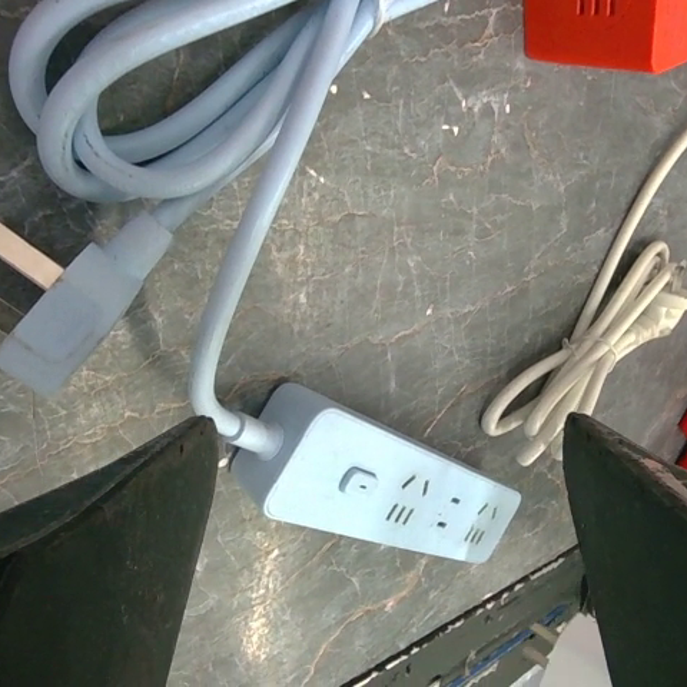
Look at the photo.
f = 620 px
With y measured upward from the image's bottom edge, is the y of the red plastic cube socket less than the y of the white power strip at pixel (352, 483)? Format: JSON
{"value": "no"}
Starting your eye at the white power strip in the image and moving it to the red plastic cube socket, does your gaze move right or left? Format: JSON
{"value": "right"}
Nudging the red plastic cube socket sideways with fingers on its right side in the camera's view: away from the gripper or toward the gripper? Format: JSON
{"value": "toward the gripper"}
